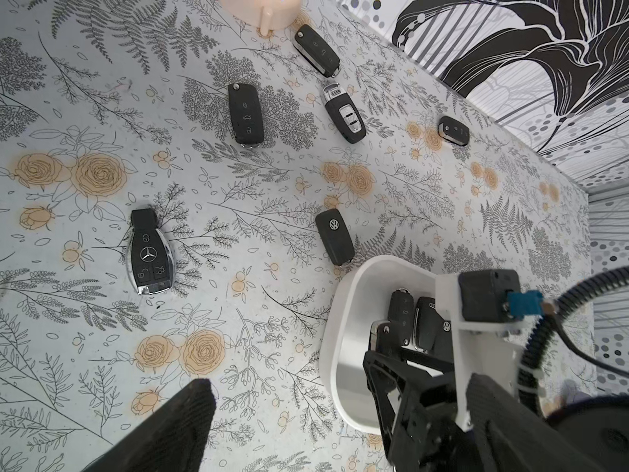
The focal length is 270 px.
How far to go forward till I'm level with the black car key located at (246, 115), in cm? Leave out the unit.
26.0
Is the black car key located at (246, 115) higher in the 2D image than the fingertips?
yes
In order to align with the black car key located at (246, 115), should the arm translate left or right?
left
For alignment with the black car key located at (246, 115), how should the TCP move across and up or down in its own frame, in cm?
left by 10.0, up by 6.8
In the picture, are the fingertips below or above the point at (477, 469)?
above
